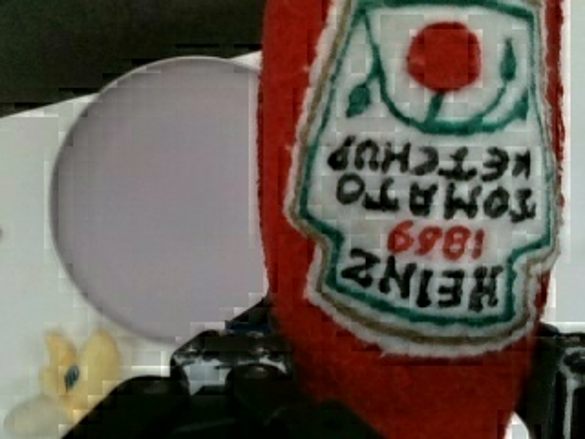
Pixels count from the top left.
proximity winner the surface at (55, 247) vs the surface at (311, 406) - the surface at (311, 406)
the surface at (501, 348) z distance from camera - 0.144 m
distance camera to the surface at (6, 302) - 0.476 m
